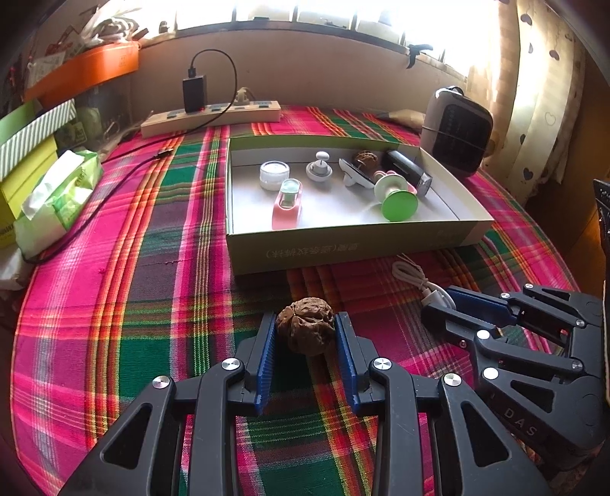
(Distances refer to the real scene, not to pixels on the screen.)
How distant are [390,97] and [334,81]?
155 millimetres

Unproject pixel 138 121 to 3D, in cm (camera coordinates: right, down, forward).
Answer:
(-39.8, -32.9, 38.3)

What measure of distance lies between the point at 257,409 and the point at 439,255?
183mm

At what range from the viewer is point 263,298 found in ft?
0.452

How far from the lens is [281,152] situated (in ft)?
0.746

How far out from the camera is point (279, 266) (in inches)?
5.69

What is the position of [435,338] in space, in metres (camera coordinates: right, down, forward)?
(0.085, 0.051, 0.130)

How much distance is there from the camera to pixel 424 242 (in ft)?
0.541

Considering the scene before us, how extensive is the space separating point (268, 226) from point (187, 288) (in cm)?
7.5

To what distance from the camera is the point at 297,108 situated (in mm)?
431

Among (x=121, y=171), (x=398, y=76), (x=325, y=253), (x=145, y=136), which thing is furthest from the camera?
(x=398, y=76)

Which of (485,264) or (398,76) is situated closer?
(485,264)

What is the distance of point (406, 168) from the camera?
0.227m

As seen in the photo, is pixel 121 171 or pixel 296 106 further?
pixel 296 106

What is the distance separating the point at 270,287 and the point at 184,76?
1.762ft

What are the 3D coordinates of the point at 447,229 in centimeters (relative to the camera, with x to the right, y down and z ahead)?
(11.3, -2.4, 16.1)

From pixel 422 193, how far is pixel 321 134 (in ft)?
0.625

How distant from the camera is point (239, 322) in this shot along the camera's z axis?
0.413 ft

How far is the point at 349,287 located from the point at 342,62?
0.544m

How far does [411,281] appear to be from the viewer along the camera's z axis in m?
0.155

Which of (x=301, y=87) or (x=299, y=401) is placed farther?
(x=301, y=87)

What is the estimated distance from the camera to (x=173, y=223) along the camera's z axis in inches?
6.78

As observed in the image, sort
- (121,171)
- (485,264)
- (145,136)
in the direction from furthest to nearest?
(145,136)
(121,171)
(485,264)
